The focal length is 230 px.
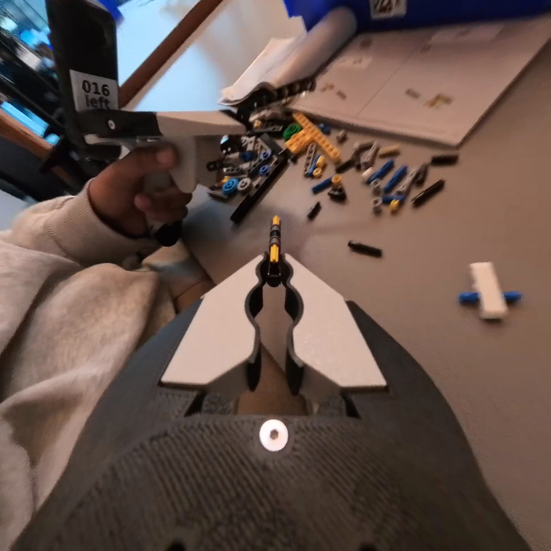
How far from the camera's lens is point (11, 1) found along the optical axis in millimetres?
3505

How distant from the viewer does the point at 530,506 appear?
0.093 metres

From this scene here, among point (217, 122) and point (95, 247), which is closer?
point (217, 122)

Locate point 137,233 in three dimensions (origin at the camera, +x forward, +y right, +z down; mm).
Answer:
(248, -149, -45)

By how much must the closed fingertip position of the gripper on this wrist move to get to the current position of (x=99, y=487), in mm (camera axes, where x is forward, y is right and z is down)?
(-110, -32, 53)

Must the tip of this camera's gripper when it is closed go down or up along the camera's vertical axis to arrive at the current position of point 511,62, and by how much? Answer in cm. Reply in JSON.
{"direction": "up", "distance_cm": 14.5}

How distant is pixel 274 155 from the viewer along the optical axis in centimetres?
25.9

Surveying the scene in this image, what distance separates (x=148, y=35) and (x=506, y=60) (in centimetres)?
101.6

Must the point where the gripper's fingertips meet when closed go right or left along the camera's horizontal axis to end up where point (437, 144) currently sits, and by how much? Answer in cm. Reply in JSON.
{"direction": "right", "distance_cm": 12.3}

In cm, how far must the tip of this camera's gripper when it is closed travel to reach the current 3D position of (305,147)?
14.8

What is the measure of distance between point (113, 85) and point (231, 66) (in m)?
0.287

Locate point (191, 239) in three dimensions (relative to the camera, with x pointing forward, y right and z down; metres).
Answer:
(0.265, -0.096, -0.041)

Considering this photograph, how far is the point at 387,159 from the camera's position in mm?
192

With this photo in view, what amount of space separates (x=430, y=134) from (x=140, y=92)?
0.750 m

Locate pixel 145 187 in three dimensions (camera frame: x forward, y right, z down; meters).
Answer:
(0.223, -0.126, -0.085)

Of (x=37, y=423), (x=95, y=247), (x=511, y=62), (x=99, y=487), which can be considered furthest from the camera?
(x=95, y=247)

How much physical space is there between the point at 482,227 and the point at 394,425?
5.72 inches

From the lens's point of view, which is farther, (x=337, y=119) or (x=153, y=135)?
(x=337, y=119)

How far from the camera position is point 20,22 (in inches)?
129.20

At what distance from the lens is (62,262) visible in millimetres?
225

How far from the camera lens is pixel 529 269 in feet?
0.404

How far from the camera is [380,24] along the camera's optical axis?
0.255m

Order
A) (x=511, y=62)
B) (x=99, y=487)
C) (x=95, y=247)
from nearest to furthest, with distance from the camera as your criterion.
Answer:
(x=99, y=487) → (x=511, y=62) → (x=95, y=247)

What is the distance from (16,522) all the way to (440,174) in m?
0.323

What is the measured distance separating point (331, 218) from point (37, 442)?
0.804ft

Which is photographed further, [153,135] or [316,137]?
[316,137]

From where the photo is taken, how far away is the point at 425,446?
52 millimetres
